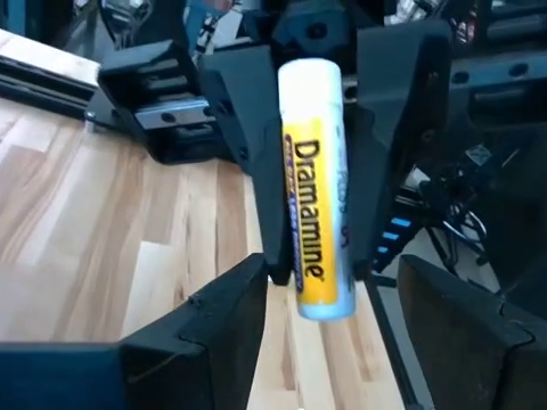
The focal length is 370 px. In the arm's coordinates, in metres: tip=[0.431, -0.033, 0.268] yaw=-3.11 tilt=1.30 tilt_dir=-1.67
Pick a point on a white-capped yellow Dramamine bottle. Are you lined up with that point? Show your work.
White-capped yellow Dramamine bottle: at (312, 187)
Going straight down, the gripper lands at: (340, 272)
Gap right in the picture ≈ -0.018 m
Gap up in the picture ≈ 0.013 m
Picture right, in the arm's axes = (cos(yaw), sin(yaw)) = (cos(-3.11), sin(-3.11)) = (-1.000, -0.032)
Picture up, in the arm's axes = (-sin(yaw), cos(yaw)) = (0.032, -1.000)
Move = gap right * picture right + gap up * picture up = -0.018 * (-1.000, -0.032) + 0.013 * (0.032, -1.000) = (0.018, -0.012) m
New position = tip + move = (0.431, -0.033) + (0.018, -0.012) = (0.449, -0.045) m
Length of the move = sqrt(0.018^2 + (-0.012)^2) = 0.022 m
Lined up (within 0.02 m)? 0.022 >= 0.02, so no
